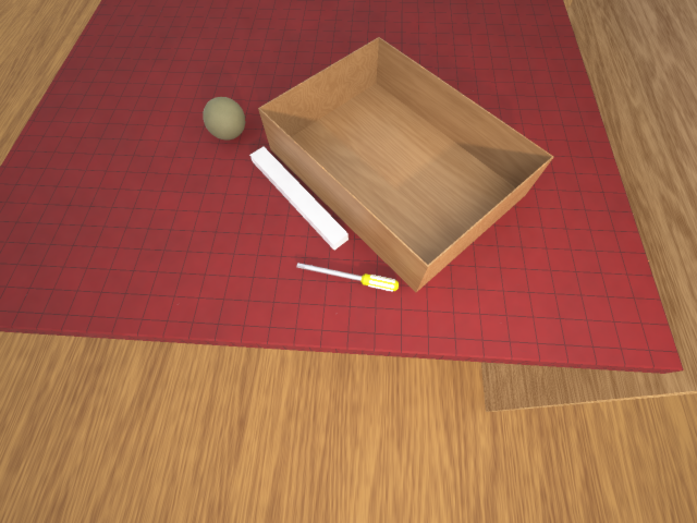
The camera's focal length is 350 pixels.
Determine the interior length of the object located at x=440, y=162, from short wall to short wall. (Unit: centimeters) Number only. 28.9
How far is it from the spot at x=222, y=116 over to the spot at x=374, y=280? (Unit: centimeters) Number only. 30.1
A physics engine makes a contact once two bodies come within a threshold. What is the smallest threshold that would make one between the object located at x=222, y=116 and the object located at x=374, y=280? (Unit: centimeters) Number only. 21.7
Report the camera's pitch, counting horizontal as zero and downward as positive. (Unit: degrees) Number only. 65
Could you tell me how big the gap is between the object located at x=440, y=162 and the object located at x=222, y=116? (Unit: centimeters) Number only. 4.2
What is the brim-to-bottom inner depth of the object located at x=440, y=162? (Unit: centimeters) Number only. 7.2
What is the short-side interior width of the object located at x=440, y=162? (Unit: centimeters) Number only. 20.5
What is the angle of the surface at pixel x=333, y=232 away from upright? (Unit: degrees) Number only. 89
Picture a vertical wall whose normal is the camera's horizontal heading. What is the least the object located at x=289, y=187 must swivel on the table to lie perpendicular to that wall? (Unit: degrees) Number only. 38
